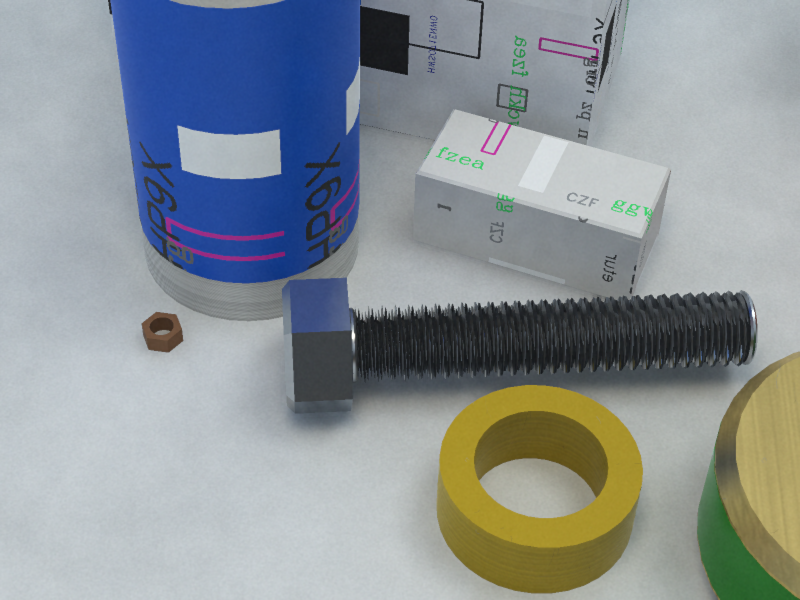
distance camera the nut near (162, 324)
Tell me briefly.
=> Approximately 17.1 inches.
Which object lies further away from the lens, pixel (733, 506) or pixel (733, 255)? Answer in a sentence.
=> Pixel (733, 255) is more distant.
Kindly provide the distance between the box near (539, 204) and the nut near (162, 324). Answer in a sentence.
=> It comes to 4.2 inches.
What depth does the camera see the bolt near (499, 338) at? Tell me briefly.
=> Approximately 16.1 inches.
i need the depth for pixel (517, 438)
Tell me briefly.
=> Somewhere near 15.8 inches.
